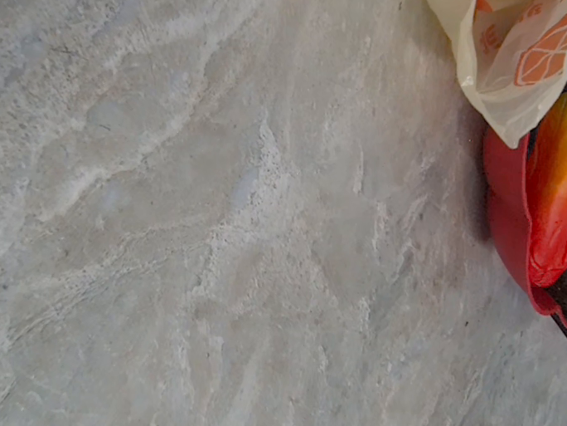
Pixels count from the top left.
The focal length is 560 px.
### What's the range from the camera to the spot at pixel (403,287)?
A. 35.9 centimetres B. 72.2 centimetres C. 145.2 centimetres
A.

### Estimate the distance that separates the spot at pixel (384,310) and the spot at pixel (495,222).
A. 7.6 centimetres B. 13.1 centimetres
B.

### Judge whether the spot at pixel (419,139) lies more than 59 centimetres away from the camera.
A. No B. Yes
A.

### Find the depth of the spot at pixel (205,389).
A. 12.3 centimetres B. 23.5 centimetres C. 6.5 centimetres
B.

